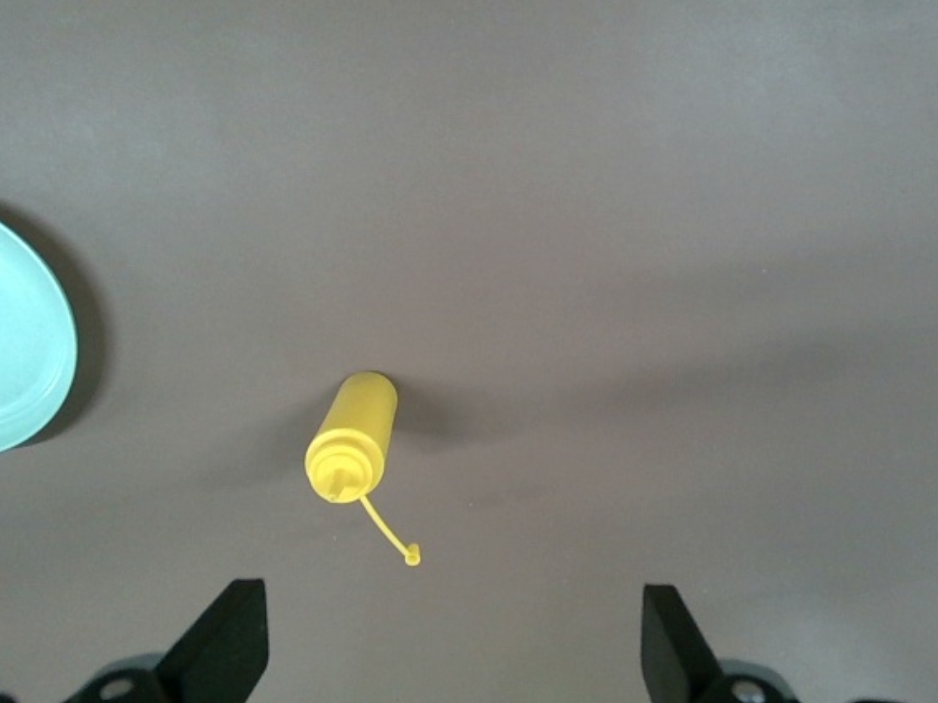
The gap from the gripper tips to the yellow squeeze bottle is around 243 mm.
